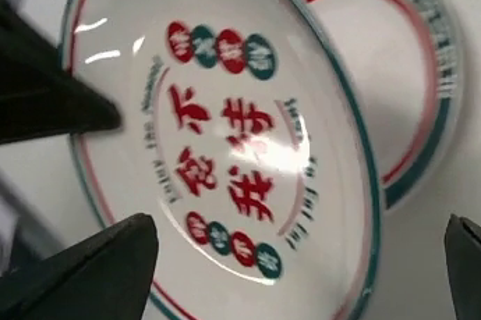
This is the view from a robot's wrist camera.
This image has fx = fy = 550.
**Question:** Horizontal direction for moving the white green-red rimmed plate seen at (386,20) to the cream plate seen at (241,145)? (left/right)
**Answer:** Left

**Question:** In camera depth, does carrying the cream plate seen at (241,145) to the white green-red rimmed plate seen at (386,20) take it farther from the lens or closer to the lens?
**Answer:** Farther

